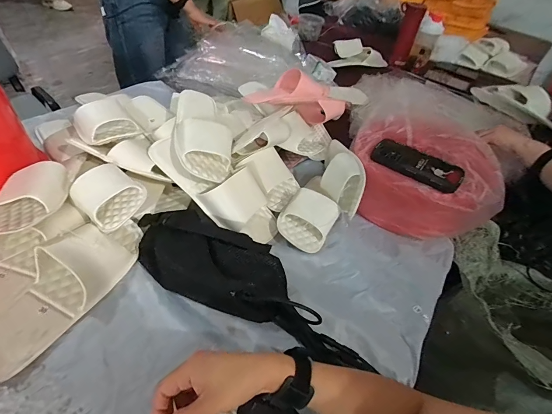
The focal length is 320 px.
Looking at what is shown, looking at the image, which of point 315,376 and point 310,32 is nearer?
point 315,376

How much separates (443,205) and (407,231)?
0.10 meters

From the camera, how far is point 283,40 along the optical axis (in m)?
1.24

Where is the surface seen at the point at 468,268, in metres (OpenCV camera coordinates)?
(0.393, 0.127, 0.658)

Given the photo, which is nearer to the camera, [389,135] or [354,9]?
[389,135]

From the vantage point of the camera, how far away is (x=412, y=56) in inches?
53.58

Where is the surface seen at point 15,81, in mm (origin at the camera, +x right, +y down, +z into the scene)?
(-1024, -495, 1265)

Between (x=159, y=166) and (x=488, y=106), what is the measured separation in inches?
39.30

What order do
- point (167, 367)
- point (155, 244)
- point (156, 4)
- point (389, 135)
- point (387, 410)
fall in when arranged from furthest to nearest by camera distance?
point (156, 4), point (389, 135), point (155, 244), point (167, 367), point (387, 410)

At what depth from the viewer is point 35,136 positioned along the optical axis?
72.7cm

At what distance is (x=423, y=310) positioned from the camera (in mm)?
521

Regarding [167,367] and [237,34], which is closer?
[167,367]

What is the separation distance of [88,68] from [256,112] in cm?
207.4

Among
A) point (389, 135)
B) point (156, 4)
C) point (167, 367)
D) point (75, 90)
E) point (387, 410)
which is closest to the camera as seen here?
point (387, 410)

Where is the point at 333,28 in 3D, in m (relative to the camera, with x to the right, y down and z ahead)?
(0.279, -0.875, 1.574)

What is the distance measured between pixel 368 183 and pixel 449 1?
1.50 m

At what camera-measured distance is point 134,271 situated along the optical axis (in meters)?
0.51

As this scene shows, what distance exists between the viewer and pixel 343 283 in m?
0.55

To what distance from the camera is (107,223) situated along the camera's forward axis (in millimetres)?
501

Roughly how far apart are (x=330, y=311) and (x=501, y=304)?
65.2 cm

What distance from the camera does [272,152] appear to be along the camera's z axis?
695 mm

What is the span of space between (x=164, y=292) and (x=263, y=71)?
736 mm

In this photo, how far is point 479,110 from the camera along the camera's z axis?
3.364 ft
